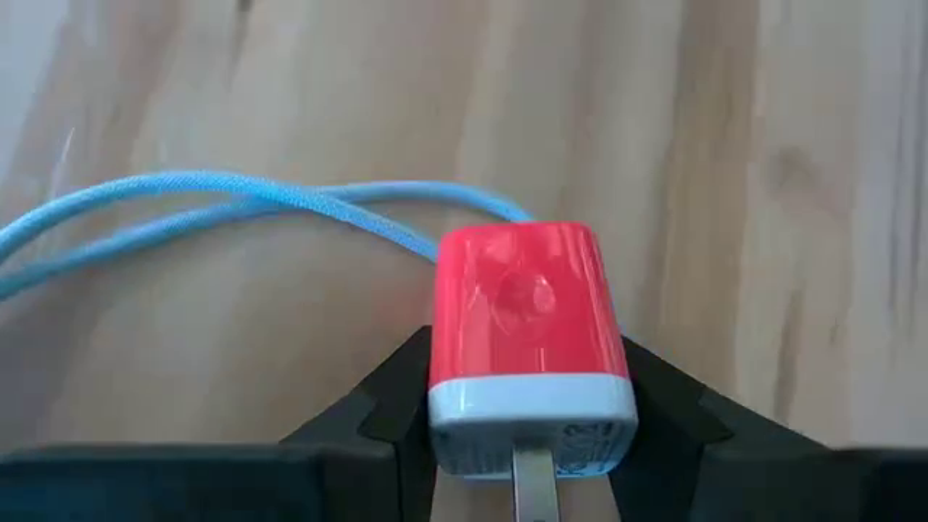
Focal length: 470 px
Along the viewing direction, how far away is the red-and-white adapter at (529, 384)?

7.0 centimetres

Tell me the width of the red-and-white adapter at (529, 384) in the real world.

3.0 centimetres

